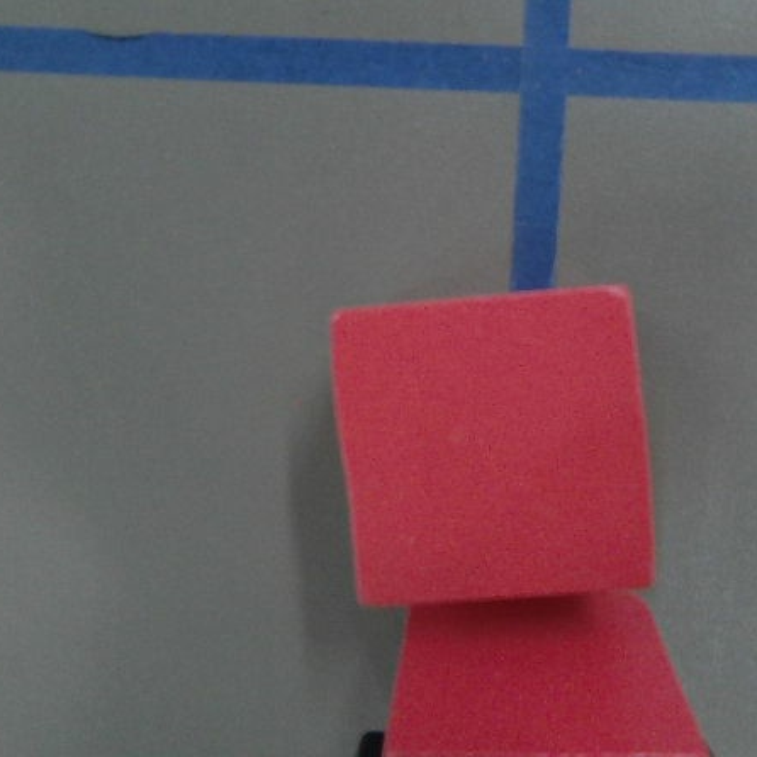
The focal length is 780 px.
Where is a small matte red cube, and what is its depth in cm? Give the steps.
Pixel: (493, 421)
Edges: (480, 298), (506, 595)
Span in the image = √((506 − 480)² + (595 − 298)²) = 298 px
Actual span ≈ 5.0 cm
Depth = focal length × actual span / span in the image = 780 × 5.0 / 298 = 13.1 cm
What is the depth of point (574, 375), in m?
0.13
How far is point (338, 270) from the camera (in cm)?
17.8
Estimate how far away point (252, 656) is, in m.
0.19
